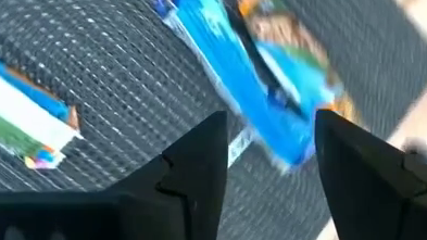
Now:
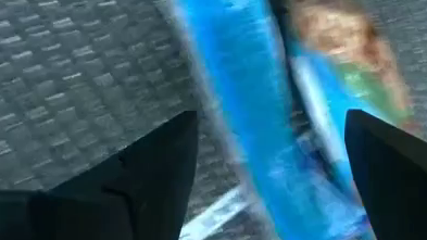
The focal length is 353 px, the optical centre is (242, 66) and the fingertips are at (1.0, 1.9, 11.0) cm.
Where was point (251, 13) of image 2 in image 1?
[225, 32]
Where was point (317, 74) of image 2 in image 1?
[271, 53]
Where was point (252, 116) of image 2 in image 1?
[239, 84]
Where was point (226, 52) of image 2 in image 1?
[217, 55]
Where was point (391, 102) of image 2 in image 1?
[317, 61]
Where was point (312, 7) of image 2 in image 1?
[258, 19]
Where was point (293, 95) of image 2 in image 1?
[262, 67]
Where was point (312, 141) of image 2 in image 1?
[283, 95]
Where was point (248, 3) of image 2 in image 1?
[223, 28]
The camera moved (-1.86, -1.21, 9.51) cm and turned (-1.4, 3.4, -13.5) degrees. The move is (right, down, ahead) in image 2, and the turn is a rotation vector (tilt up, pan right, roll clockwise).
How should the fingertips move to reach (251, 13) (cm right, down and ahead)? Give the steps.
Same point in image 1: (225, 32)
Lens distortion: small
Corrected for the turn = (225, 32) rotated by (1.4, -3.4, 13.5) degrees = (214, 18)
Shift in x = 214 − 251 = -37 px
Pixels from centre = 214 − 242 = -28 px
Depth = (focal length × move right − pixels from centre × move ahead) / shift = (353 × (-1.86) − (-28) × 9.51) / (-37) = (-656.58 − (-266.28)) / (-37) = -390.3 / (-37) = 10.5 cm
Right of the camera = (x − centre x) × depth / focal length = (251 − 242) × 10.5 / 353 = 0.3 cm
Down from the camera = (y − centre y) × depth / focal length = (13 − 66) × 10.5 / 353 = -1.6 cm
From the fingertips = (right, down, depth) − fingertips = (0.3, -1.6, 10.5) − (1.0, 1.9, 11.0) = (-0.7, -3.5, -0.5) cm
Between the fingers? no
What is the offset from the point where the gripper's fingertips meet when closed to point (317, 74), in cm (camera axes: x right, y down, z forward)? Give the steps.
Same point in image 1: (271, 53)
Lens distortion: small
Corrected for the turn = (271, 53) rotated by (1.4, -3.4, 13.5) degrees = (253, 49)
Shift in x = 253 − 317 = -64 px
Pixels from centre = 253 − 242 = 11 px
Depth = (focal length × move right − pixels from centre × move ahead) / shift = (353 × (-1.86) − 11 × 9.51) / (-64) = (-656.58 − 104.61) / (-64) = -761.19 / (-64) = 11.9 cm
Right of the camera = (x − centre x) × depth / focal length = (317 − 242) × 11.9 / 353 = 2.5 cm
Down from the camera = (y − centre y) × depth / focal length = (74 − 66) × 11.9 / 353 = 0.3 cm
From the fingertips = (right, down, depth) − fingertips = (2.5, 0.3, 11.9) − (1.0, 1.9, 11.0) = (1.5, -1.6, 0.9) cm
Between the fingers? maybe
